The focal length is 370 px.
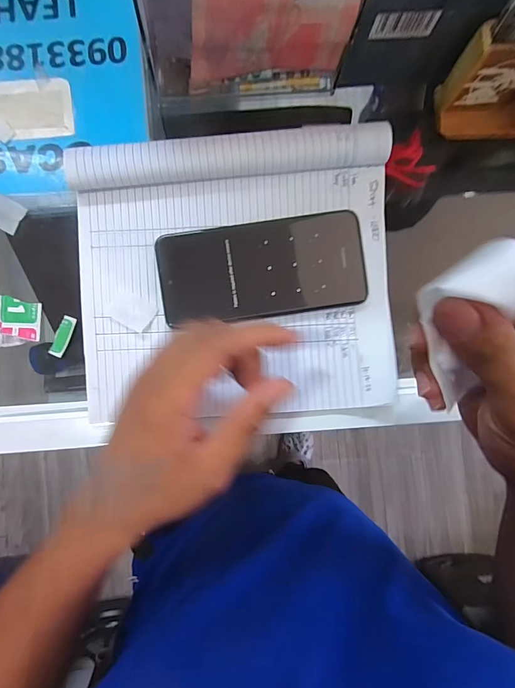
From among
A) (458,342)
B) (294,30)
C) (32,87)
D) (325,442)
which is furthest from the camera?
(325,442)

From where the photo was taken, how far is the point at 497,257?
0.166 metres

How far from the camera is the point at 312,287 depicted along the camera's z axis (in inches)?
12.19

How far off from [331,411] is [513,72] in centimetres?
28.1

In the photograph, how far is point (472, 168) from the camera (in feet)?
1.408

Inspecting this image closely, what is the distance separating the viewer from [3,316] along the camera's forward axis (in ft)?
0.978

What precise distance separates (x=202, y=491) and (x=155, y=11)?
319mm

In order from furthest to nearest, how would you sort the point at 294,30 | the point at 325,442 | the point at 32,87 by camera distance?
the point at 325,442, the point at 32,87, the point at 294,30

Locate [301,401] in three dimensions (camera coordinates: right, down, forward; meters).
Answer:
(0.035, 0.048, 0.303)

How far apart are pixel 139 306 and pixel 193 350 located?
0.437 ft

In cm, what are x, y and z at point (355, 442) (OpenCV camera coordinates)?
(36.7, 37.8, 140.2)

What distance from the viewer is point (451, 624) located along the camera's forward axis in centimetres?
21.8

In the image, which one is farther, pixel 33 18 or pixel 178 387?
pixel 33 18

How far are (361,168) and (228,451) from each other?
255 mm

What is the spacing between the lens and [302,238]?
311 millimetres

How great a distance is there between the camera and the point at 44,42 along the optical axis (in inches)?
13.01

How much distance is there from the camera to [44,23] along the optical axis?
0.334m

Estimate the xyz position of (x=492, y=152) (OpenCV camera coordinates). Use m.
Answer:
(0.228, -0.184, 0.404)

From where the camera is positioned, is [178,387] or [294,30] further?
[294,30]

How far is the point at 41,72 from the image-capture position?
32.8cm

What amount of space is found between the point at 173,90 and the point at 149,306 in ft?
0.606

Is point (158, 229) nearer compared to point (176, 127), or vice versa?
point (158, 229)

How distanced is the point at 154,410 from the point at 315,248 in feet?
0.643
